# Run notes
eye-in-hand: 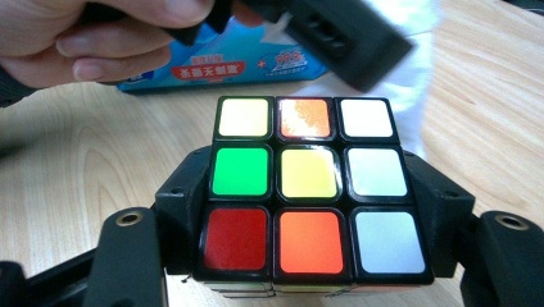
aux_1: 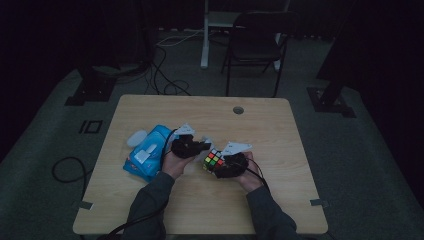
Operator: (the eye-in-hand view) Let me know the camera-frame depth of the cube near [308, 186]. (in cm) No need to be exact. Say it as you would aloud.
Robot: Eight centimetres.
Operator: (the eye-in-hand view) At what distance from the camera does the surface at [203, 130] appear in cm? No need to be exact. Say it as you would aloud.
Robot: Twenty-two centimetres.
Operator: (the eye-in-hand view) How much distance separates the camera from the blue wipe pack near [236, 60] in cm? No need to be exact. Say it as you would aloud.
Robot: Twenty-two centimetres.
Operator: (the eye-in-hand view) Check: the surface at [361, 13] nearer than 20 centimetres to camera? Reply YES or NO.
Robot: YES.
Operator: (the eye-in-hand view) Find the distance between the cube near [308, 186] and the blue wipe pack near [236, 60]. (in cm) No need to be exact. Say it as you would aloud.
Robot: Seventeen centimetres.
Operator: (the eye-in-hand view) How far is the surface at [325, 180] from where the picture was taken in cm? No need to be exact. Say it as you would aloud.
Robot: Eight centimetres.
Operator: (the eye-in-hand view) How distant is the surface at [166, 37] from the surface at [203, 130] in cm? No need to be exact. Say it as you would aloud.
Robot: Ten centimetres.
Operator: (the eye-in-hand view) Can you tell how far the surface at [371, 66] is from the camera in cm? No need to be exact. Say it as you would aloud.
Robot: Nine centimetres.
